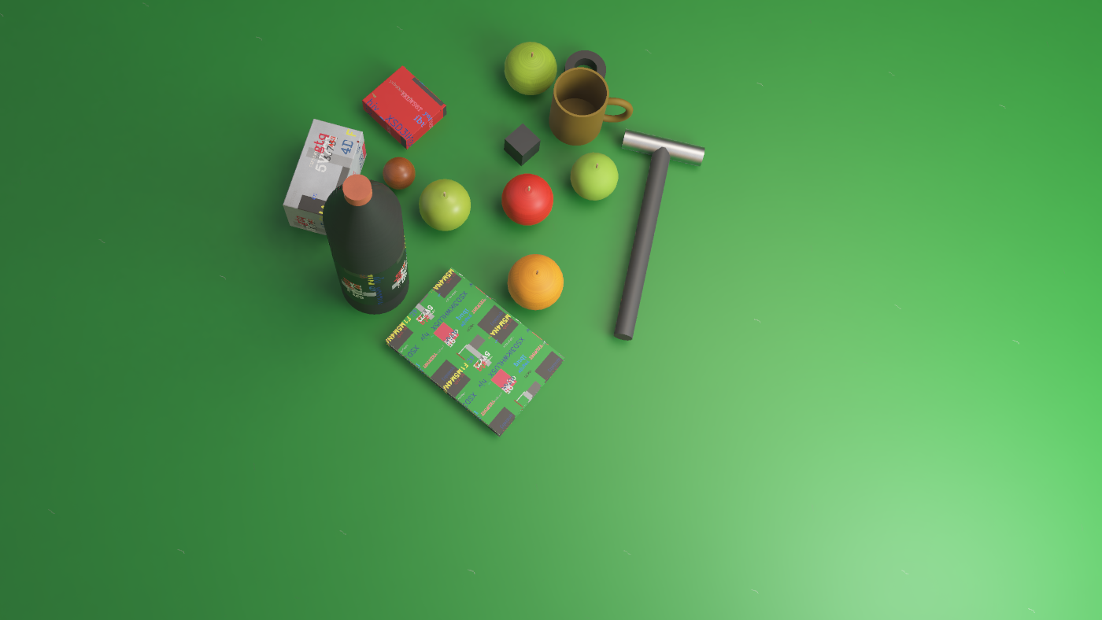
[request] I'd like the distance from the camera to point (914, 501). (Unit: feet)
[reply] 5.1 ft
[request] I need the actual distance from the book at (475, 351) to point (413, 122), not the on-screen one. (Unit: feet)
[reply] 1.1 ft
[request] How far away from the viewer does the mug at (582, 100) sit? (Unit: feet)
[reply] 5.5 ft
